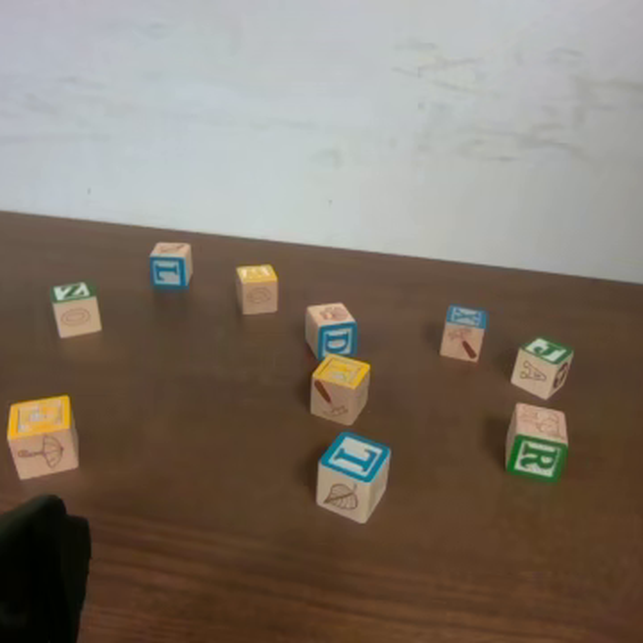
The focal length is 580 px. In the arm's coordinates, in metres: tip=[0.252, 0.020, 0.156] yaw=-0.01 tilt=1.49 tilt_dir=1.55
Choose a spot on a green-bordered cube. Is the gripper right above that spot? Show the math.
Green-bordered cube: pixel (545, 358)
Where the gripper would land: below the picture
Gap right in the picture: about 0.145 m
Gap up in the picture: about 0.286 m
Picture right, in the arm's axes = (cos(yaw), sin(yaw)) = (cos(-0.01), sin(-0.01)) = (1.000, -0.010)
Picture up, in the arm's axes = (-sin(yaw), cos(yaw)) = (0.010, 1.000)
Move = gap right * picture right + gap up * picture up = 0.145 * (1.000, -0.010) + 0.286 * (0.010, 1.000) = (0.148, 0.285) m
Target = tip + move = (0.252, 0.020) + (0.148, 0.285) = (0.400, 0.305) m
Distance to move = sqrt(0.148^2 + 0.285^2) = 0.321 m
Lined up (within 0.02 m)? 0.321 >= 0.02, so no
